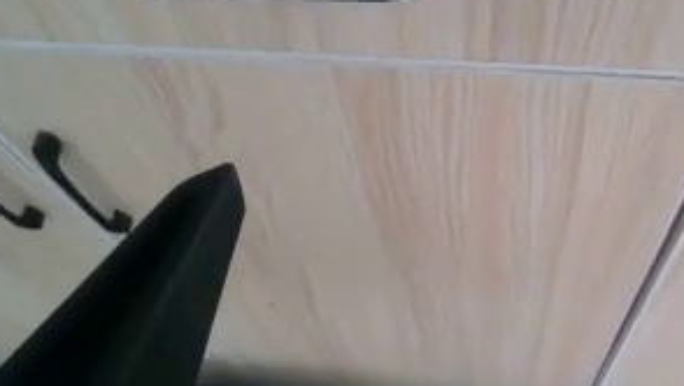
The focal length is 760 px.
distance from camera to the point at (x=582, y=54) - 37.2 cm
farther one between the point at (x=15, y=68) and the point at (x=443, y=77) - the point at (x=15, y=68)
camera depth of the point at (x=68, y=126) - 52.8 cm
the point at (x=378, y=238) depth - 63.0 cm
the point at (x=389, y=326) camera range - 82.6 cm
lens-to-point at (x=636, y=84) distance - 38.6 cm
